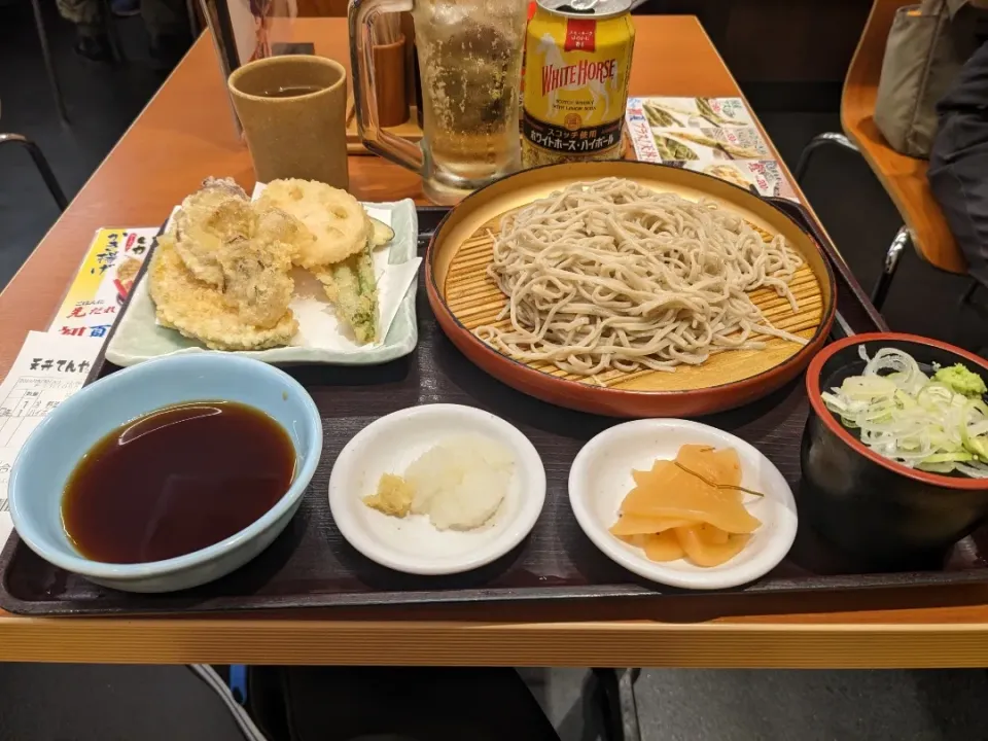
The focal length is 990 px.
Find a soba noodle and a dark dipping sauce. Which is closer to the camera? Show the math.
Soba noodle: at (632, 280), depth ≈ 49.9 cm
Dark dipping sauce: at (177, 482), depth ≈ 40.5 cm
Depths: 40.5 < 49.9
Closer to the camera: dark dipping sauce
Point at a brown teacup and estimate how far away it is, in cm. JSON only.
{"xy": [294, 117], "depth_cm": 54.4}
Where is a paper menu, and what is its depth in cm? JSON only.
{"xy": [103, 282], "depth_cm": 55.6}
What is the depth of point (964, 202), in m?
0.671
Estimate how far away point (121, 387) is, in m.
0.424
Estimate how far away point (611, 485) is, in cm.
41.9
